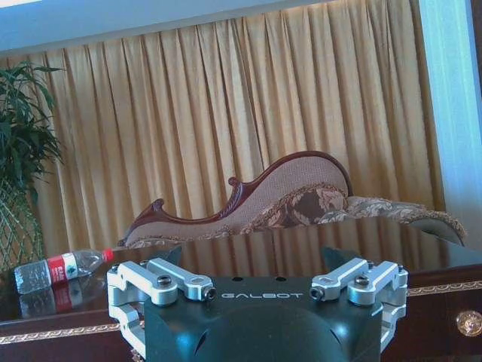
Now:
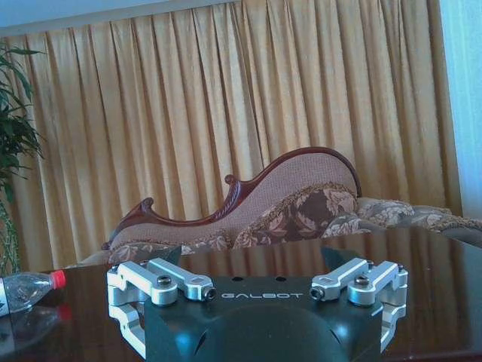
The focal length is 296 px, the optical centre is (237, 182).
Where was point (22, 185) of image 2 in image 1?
[44, 189]
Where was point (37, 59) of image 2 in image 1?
[55, 74]
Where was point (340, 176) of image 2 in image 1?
[333, 177]
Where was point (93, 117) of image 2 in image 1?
[106, 125]
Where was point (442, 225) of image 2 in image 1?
[410, 218]
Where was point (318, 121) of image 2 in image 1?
[313, 127]
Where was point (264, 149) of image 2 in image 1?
[264, 153]
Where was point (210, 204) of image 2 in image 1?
[215, 204]
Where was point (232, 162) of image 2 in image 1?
[234, 165]
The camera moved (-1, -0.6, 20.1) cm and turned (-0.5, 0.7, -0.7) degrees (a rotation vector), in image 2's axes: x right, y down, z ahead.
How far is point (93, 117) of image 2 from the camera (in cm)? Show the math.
In image 1: (106, 125)
Lens distortion: small
Corrected for the turn = (106, 125) rotated by (0.5, -0.7, 0.7) degrees = (102, 120)
Disparity in x = 102 − 93 = 9 px, too small to triangulate
Depth ≈ 242.3 cm
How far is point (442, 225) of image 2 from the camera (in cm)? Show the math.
In image 1: (410, 218)
Lens distortion: small
Corrected for the turn = (410, 218) rotated by (0.5, -0.7, 0.7) degrees = (405, 217)
Disparity in x = 405 − 442 = -37 px
Pixels from centre = 405 − 237 = 168 px
Depth = (focal length × move right − pixels from centre × move ahead) / disparity = (296 × (-1) − 168 × 20.1) / (-37) = (-296 − 3376.8) / (-37) = -3672.8 / (-37) = 99.3 cm
